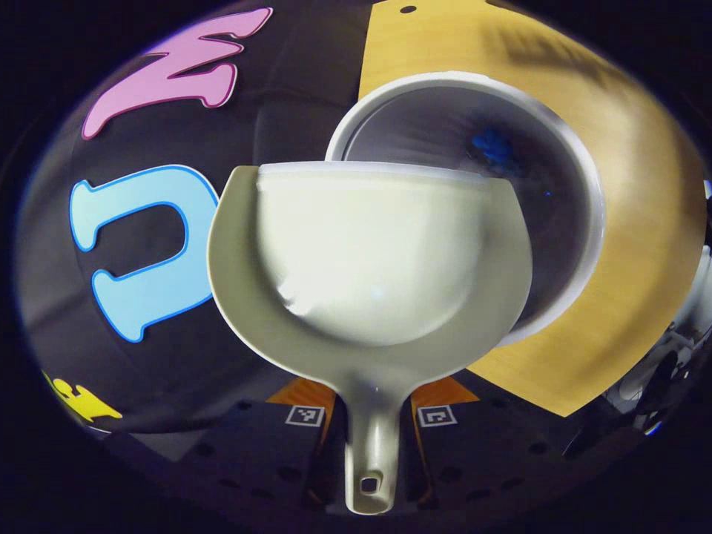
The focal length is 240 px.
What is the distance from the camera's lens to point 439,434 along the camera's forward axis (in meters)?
0.06

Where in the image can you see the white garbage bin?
(586,222)

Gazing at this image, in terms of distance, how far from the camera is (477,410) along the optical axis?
0.07 m

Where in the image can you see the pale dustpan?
[371,259]

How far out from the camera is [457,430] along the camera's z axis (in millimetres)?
56

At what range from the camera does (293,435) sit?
0.189 feet
